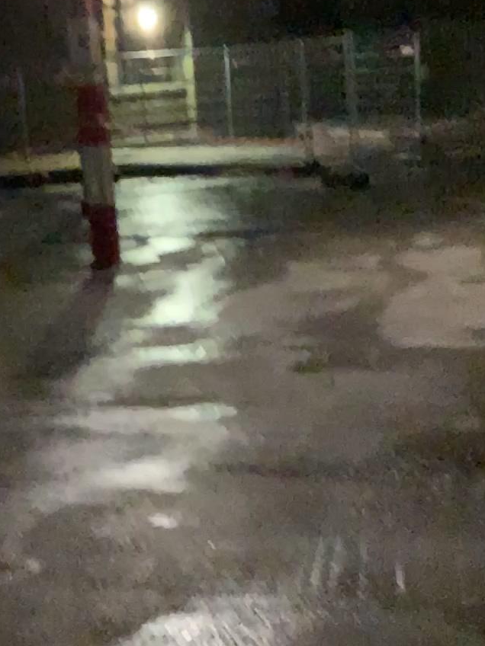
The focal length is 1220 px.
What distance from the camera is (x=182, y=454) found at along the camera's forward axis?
15.5ft

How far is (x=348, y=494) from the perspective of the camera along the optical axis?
4186 mm

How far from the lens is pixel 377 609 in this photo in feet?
10.7

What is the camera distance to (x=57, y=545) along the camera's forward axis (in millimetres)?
3817

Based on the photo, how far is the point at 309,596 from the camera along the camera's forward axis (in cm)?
336

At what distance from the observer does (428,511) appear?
13.0 feet
